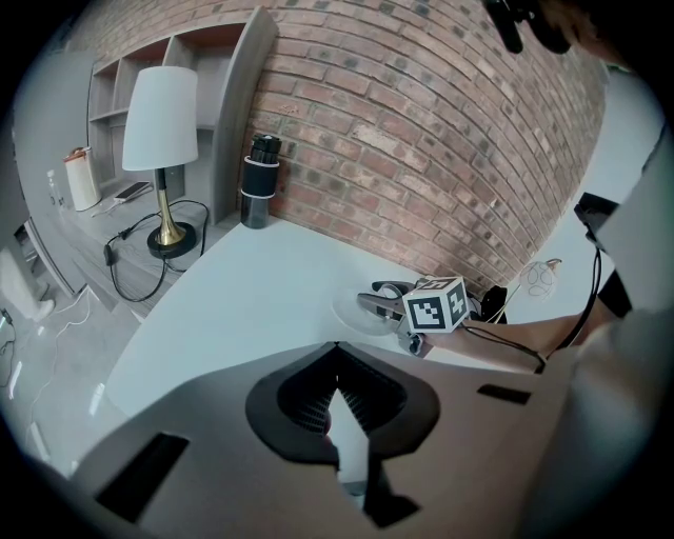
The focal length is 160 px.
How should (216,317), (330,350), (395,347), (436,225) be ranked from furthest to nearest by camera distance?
(436,225) > (395,347) > (216,317) > (330,350)

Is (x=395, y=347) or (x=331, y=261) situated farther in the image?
(x=331, y=261)

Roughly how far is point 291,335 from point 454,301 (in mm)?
268

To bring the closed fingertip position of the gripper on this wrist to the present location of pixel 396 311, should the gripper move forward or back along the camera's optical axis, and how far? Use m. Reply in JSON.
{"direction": "forward", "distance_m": 0.145}

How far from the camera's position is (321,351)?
9.3cm

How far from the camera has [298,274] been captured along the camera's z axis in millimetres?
381

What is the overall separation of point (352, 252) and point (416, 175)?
1.063 ft

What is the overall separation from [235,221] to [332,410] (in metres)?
0.559

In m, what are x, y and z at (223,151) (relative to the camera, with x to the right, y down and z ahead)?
(-0.291, -0.303, 0.308)

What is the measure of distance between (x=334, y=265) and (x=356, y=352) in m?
0.373

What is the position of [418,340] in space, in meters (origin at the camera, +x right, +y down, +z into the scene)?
(0.156, 0.138, 0.263)

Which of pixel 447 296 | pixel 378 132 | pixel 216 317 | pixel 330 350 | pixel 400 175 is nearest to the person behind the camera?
pixel 330 350

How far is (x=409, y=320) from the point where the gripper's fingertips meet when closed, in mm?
166

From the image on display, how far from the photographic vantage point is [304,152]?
0.398 m

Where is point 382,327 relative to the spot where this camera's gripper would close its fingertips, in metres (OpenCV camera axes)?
(0.101, 0.087, 0.236)

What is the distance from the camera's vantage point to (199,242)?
0.345 m

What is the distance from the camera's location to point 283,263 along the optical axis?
38.7 centimetres

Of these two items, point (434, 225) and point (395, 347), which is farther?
point (434, 225)

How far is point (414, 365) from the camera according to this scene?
72 millimetres

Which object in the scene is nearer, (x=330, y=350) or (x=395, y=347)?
(x=330, y=350)

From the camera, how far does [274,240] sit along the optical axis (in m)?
0.438

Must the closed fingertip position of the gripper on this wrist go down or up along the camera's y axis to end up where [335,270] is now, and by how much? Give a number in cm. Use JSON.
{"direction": "up", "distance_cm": 4.5}

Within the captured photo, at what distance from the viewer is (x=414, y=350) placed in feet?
0.905

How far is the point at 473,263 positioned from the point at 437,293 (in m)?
0.631

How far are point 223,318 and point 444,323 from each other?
13.76 inches

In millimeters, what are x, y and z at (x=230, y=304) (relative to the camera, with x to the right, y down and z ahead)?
(-194, 69, 258)

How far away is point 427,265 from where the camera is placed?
0.618m
